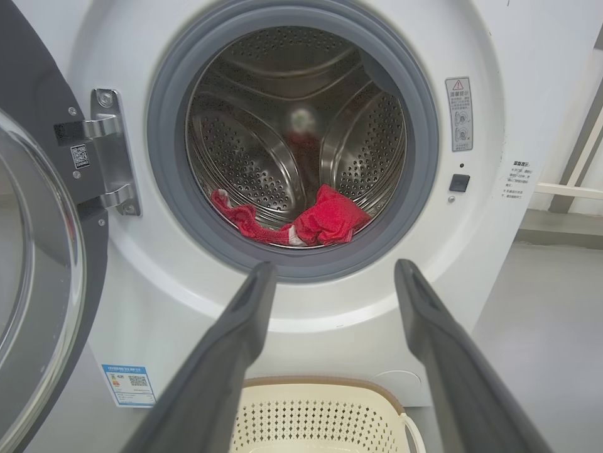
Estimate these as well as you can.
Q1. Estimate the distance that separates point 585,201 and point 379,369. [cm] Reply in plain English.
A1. The distance from point 585,201 to point 379,369 is 151.4 cm.

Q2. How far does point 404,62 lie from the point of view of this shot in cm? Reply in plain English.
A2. Relative to the camera, point 404,62 sits at a depth of 29.7 cm.

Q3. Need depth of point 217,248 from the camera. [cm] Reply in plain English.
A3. Looking through the camera, point 217,248 is about 41.2 cm away.

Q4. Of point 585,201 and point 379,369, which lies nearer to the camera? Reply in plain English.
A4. Of the two, point 585,201 and point 379,369, the one nearest the camera is point 379,369.

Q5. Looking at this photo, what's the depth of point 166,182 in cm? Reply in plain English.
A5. The z-distance from the camera to point 166,182 is 36.8 cm.

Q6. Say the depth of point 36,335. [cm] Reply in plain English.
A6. Point 36,335 is at a depth of 24.6 cm.

